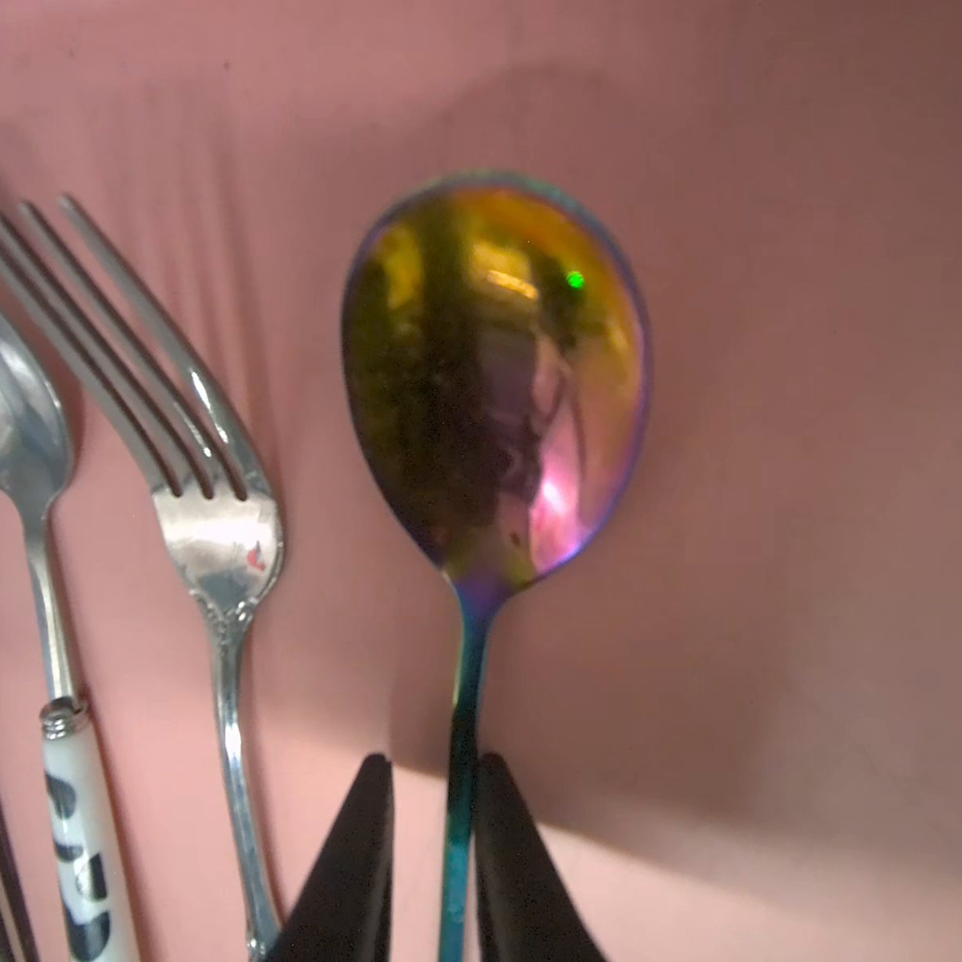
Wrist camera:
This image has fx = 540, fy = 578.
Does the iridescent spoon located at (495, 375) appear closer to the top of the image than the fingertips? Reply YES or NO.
YES.

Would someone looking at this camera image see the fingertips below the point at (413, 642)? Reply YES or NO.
YES.

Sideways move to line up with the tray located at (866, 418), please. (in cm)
Around 5.4 cm right.

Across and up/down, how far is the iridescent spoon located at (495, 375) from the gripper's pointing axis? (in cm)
You'd move 0.8 cm right and 6.7 cm up.

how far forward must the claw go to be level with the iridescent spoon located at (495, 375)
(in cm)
Still 0.6 cm.

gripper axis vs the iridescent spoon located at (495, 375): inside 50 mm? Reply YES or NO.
NO

